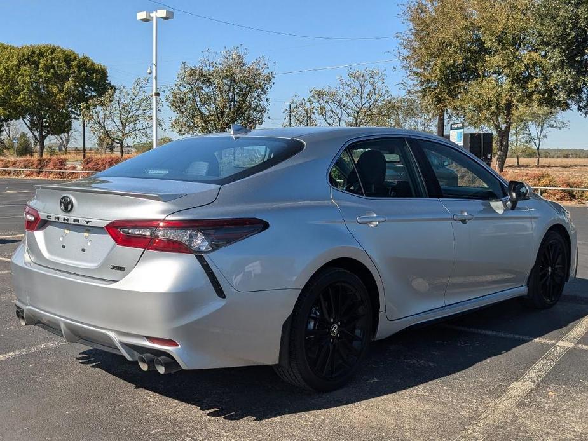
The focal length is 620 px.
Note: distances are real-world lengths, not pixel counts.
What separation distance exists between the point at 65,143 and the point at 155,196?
73.7m

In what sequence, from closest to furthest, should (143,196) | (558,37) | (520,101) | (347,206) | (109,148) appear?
(143,196), (347,206), (558,37), (520,101), (109,148)

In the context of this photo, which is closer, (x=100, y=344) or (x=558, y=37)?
(x=100, y=344)

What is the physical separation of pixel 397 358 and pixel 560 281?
236 cm

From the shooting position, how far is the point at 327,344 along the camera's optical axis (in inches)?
143

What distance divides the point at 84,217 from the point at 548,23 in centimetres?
2001

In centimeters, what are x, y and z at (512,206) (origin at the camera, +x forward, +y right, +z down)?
(506, 178, -11)

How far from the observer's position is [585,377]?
401 cm

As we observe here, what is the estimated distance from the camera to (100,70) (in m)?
59.8

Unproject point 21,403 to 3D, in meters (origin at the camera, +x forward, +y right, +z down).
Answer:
(3.51, -1.54, 1.03)

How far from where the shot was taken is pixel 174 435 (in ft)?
10.3

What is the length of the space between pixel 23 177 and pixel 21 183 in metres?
9.80

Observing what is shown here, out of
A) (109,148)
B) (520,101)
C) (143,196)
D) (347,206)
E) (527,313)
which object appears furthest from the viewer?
(109,148)

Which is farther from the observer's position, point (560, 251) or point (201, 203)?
point (560, 251)

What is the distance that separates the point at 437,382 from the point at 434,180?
147 cm

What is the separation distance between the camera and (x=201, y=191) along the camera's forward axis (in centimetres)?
326

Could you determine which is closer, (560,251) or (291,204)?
(291,204)

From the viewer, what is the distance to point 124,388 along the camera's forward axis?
148 inches

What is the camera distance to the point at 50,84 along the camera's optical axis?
56.0m

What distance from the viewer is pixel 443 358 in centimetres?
439

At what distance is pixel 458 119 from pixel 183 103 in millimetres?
14310

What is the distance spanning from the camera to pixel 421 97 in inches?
1244

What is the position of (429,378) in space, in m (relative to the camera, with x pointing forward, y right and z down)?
(3.98, 0.87, 1.01)
